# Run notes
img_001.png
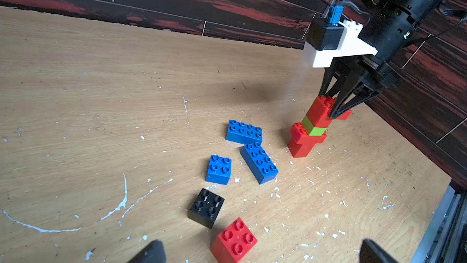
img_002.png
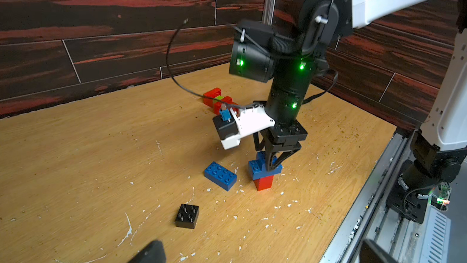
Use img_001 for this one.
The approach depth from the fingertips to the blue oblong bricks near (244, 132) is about 25.3 cm.
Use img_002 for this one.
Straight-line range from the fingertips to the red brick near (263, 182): 32.0 cm.
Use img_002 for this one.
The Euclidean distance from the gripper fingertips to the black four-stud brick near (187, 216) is 28.2 cm.
